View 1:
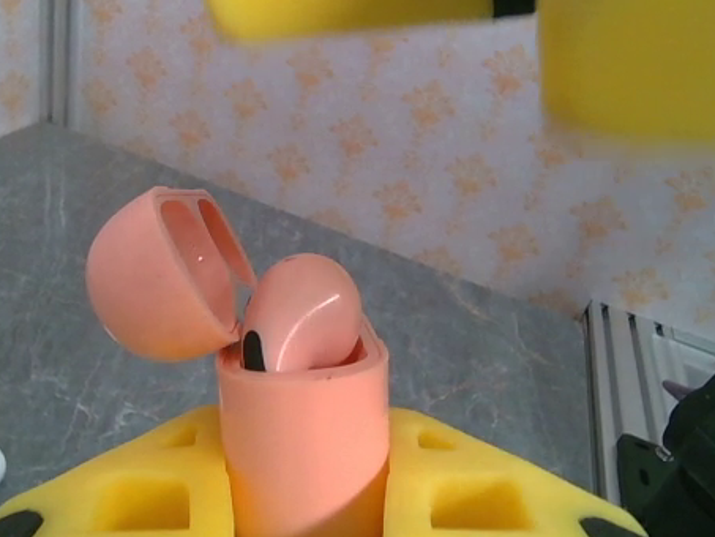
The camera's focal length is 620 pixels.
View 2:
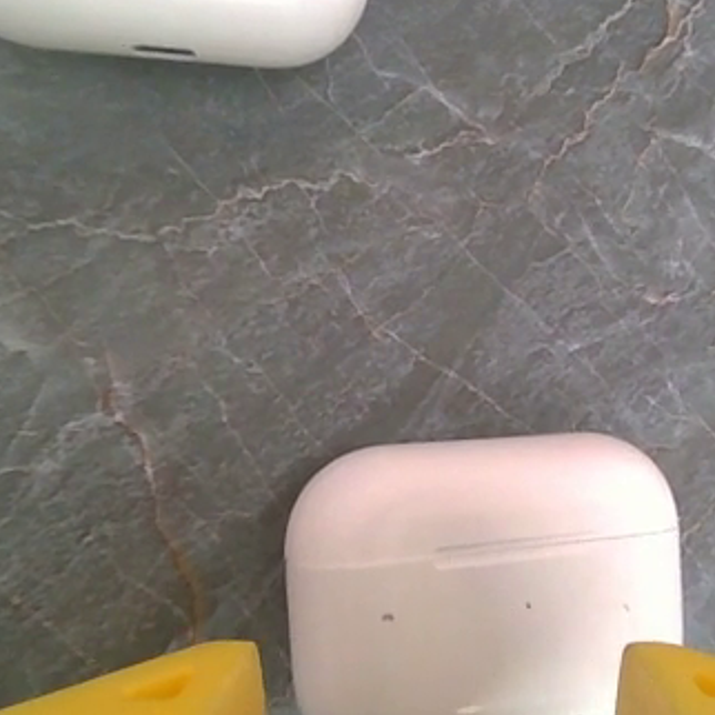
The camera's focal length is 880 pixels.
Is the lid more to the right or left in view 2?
right
